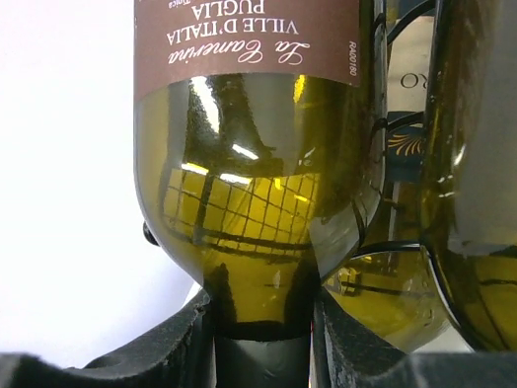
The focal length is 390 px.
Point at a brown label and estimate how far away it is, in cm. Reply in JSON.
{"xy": [186, 38], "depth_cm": 9.1}
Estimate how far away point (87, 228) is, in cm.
30.8
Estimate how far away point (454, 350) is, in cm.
20.0
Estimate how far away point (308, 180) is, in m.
0.10
